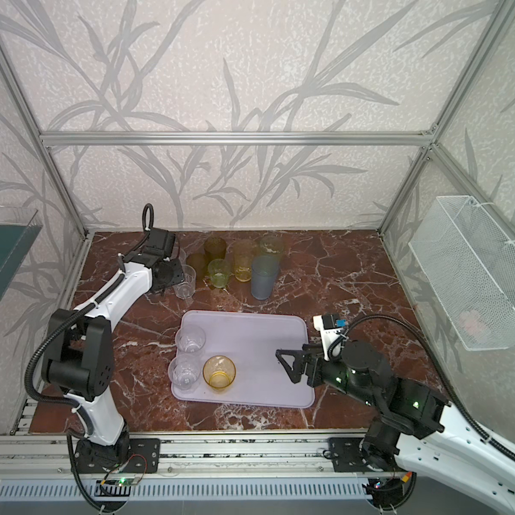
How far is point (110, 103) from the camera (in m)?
0.91
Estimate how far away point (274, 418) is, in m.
0.81
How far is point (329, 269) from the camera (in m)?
1.12
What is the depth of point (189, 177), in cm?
110.2
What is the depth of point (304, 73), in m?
0.85
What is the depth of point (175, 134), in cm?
96.7
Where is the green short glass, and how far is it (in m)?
(219, 269), 1.072 m
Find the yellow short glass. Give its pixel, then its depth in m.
(219, 371), 0.869 m
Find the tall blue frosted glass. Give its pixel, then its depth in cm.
(265, 267), 103.5 cm
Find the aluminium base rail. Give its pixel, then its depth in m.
(3, 455), 0.766 m
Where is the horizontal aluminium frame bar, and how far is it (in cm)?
(405, 139), 97.9 cm
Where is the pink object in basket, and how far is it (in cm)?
(469, 319), 76.6 cm
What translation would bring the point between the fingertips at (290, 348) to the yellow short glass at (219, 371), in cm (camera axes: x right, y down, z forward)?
-16.4, 10.2, 13.7
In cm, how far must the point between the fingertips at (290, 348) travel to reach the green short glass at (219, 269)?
41.5
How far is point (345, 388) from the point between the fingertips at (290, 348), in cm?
15.3
